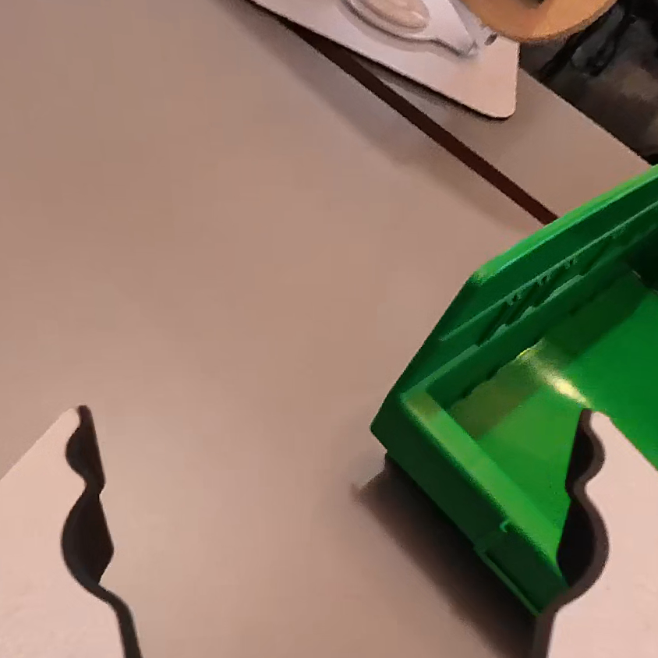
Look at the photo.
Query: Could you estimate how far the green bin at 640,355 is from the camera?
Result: 0.383 m
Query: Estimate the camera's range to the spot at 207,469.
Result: 0.244 m
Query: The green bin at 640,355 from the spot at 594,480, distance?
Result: 0.319 m
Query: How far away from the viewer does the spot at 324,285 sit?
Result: 0.335 m
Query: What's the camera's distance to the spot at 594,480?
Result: 0.099 m
